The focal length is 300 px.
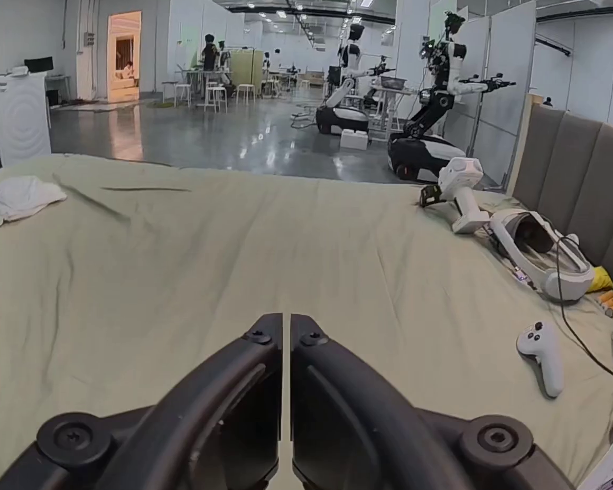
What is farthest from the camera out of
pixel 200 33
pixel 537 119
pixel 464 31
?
pixel 200 33

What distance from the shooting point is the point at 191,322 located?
0.39 m

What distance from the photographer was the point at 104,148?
2696 millimetres

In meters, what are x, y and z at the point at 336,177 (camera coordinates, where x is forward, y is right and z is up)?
(2.404, 0.248, 0.550)

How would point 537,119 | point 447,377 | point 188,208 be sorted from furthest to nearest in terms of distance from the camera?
1. point 537,119
2. point 188,208
3. point 447,377

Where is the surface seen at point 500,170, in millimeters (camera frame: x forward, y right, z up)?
(2387, 1827, 608)

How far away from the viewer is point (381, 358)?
14.73 inches

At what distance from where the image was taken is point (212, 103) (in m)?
5.05

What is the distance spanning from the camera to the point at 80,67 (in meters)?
4.70

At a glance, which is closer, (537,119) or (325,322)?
(325,322)

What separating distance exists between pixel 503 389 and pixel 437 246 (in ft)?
1.19

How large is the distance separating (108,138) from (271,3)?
5386 millimetres

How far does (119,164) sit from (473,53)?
3.75 meters

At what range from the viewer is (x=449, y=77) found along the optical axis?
1.98 m

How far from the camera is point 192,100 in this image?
501.9cm

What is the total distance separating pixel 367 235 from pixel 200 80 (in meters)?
5.99

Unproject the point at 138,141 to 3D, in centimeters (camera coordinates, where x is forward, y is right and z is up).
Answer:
(298.9, -196.9, 114.7)

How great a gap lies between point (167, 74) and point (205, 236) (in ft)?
22.19

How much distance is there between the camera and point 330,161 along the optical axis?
2753mm

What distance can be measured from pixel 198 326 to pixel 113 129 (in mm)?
4216

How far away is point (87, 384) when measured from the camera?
0.875ft

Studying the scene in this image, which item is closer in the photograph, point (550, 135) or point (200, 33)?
point (550, 135)

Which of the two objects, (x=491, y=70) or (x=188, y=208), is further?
(x=491, y=70)
